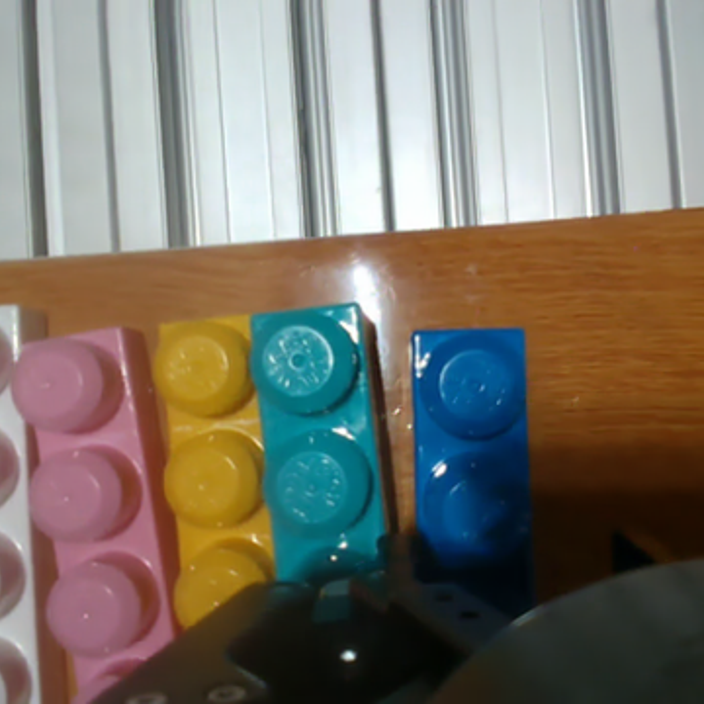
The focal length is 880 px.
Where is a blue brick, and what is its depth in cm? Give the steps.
Position in the image: (472, 439)
Edges: (415, 475), (528, 471)
Size in pixels = √((528 − 415)² + (475 − 471)²) = 113 px
Real size ≈ 3.0 cm
Distance = focal length × real size / size in pixels = 880 × 3.0 / 113 = 23.4 cm
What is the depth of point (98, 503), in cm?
24.5
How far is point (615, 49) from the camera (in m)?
0.281
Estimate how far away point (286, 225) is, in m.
0.286
